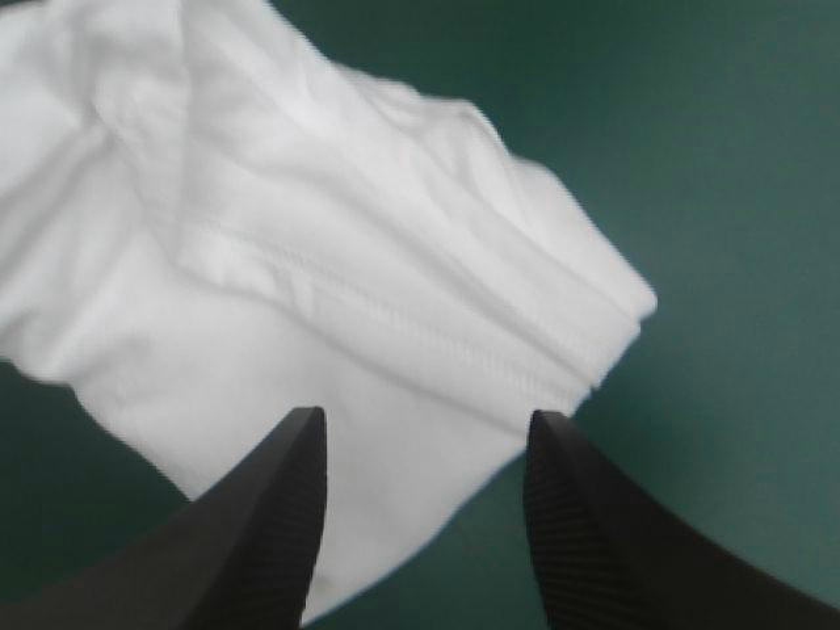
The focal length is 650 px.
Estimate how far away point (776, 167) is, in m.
0.194
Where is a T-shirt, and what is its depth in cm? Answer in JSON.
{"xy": [303, 276], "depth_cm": 21.8}
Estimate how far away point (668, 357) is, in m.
0.196
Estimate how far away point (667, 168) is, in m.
0.201
